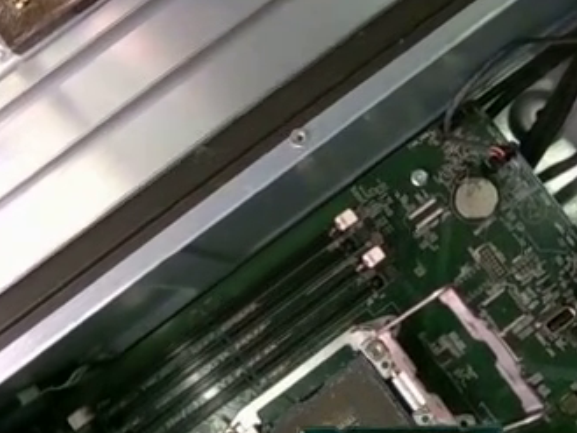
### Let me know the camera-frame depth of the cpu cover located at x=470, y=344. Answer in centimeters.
I'd estimate 31.2 centimeters.

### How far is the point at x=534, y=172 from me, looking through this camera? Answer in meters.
Around 0.332 meters.

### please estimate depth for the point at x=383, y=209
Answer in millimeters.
324 millimeters from the camera.

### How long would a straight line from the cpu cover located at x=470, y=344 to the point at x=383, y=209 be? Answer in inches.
Close to 2.9 inches.

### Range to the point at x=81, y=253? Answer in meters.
The depth is 0.181 meters.

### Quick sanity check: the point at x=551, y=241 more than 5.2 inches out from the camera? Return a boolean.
True

